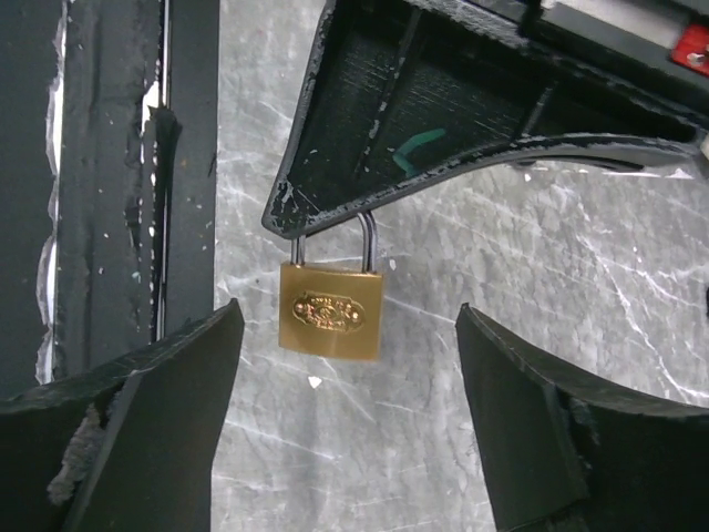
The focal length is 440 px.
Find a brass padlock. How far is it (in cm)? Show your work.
Location: (330, 307)
Endpoints: (280, 285), (382, 285)
Size in the image = 382 - 280 = 102 px
Actual size ≈ 3.6 cm
Distance from the camera = focal length * actual size / size in the image = 440 * 3.6 / 102 = 15.5 cm
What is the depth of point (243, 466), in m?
0.31
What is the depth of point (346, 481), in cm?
32.2
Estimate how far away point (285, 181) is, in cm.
14.1
